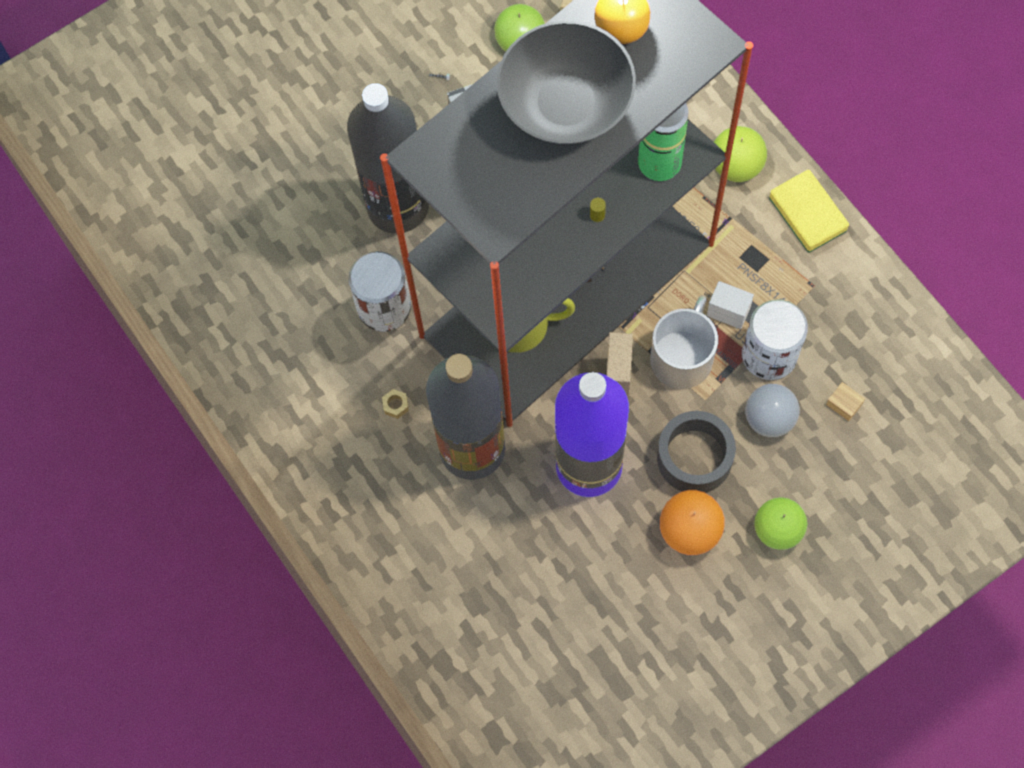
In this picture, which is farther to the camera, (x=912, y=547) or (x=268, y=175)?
(x=268, y=175)

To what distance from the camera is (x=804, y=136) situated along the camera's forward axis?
315.2 centimetres

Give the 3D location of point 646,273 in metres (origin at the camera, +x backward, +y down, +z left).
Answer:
(-2.368, -0.151, -0.184)

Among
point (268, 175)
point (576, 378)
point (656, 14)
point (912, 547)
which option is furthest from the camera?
point (268, 175)

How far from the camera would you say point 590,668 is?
2.195 m

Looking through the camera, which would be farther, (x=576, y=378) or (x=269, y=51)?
(x=269, y=51)

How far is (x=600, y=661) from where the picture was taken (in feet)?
7.211

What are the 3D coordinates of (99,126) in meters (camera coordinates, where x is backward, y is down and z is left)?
(-2.480, -0.368, 0.590)

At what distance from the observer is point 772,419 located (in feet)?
7.336

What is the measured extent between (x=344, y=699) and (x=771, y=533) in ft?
3.058

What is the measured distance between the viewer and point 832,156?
3.137 m

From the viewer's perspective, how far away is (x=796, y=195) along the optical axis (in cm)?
238.5

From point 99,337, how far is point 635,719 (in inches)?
53.03

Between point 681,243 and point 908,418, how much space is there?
387 mm

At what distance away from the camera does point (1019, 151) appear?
3.129 meters

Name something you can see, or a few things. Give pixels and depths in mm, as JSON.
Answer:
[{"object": "block", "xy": [730, 305], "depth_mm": 2307}]

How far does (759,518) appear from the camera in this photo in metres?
2.207

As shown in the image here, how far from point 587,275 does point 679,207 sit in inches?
14.52
